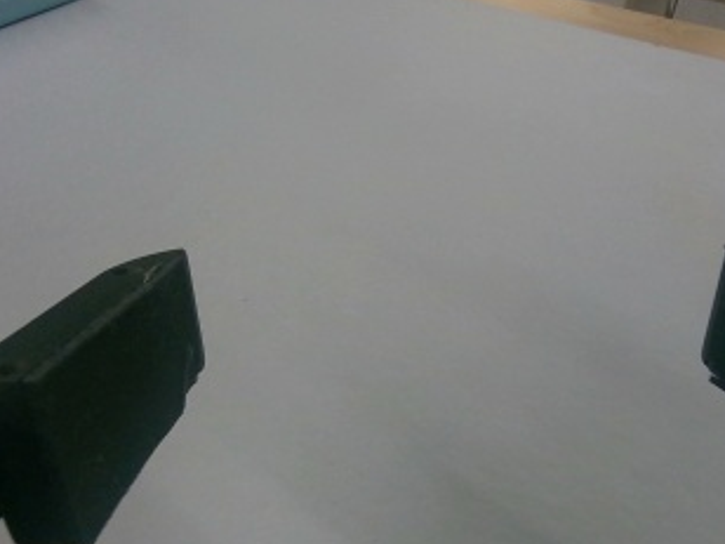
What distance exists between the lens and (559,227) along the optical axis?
0.219 m

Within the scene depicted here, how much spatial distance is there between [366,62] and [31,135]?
19.7cm

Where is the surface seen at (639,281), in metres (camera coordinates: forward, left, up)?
(0.195, -0.111, -0.004)

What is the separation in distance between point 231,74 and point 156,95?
0.046 meters

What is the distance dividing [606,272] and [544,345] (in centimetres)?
4.7

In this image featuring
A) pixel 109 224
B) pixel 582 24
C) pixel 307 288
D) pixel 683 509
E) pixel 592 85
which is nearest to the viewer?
pixel 683 509

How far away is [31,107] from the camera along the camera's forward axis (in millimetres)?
324

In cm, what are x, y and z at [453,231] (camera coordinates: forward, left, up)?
(22.4, -4.1, 1.8)

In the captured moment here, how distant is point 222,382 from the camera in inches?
7.28

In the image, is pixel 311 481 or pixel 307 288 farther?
pixel 307 288

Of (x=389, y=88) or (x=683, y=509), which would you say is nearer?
(x=683, y=509)

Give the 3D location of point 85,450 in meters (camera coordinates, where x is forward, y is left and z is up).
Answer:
(0.065, 0.033, -0.022)

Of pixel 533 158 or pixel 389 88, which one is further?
pixel 389 88

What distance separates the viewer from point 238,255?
0.226 metres

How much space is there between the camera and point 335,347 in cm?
19.0

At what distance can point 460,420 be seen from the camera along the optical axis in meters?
0.165

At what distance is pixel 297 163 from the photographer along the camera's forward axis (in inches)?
10.43

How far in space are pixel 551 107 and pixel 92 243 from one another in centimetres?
24.5

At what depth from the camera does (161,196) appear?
0.843 feet

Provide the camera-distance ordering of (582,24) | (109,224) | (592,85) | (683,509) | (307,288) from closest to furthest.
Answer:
(683,509), (307,288), (109,224), (592,85), (582,24)

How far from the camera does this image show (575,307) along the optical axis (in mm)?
190

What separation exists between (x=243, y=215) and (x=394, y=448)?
13.2 cm
